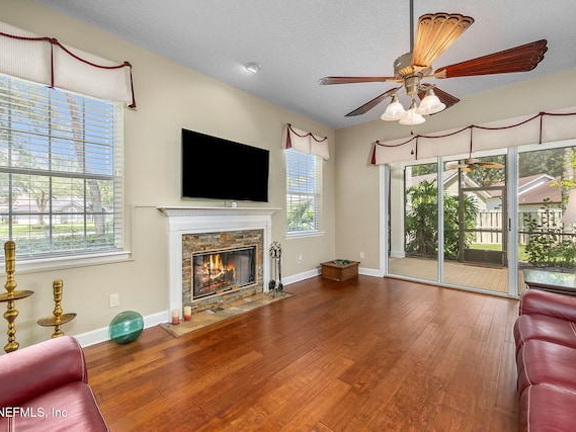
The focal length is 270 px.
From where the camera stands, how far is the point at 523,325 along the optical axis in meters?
1.89

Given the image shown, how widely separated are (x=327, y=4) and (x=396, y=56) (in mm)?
1137

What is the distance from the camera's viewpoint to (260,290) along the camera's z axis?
4003 mm

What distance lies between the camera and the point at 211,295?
3.38m

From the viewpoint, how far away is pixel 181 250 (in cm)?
306

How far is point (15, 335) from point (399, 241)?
5254mm

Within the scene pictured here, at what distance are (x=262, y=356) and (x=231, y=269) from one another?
163 cm

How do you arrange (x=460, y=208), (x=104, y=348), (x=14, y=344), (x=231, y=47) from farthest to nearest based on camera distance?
1. (x=460, y=208)
2. (x=231, y=47)
3. (x=104, y=348)
4. (x=14, y=344)

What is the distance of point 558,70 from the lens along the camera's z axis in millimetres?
3408

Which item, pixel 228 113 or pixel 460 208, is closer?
pixel 228 113

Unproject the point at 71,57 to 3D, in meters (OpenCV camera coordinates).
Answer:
(-1.90, -1.39, 2.26)

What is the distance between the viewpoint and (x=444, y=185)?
4492mm

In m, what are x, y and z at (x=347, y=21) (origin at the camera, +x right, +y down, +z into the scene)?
(0.54, -1.77, 2.45)

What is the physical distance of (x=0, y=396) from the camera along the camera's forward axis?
105 cm

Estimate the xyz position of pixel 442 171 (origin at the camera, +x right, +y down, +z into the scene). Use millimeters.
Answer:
(2540, -735, 4487)

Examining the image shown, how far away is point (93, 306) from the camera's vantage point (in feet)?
7.94

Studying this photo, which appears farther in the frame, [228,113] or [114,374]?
[228,113]

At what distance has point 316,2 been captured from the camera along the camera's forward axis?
2.22 metres

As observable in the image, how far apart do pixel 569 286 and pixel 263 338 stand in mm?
2632

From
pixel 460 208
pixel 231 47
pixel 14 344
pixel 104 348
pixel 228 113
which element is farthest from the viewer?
pixel 460 208

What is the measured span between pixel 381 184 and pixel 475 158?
4.69 feet

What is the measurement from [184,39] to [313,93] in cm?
188

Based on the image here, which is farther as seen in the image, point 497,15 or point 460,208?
point 460,208
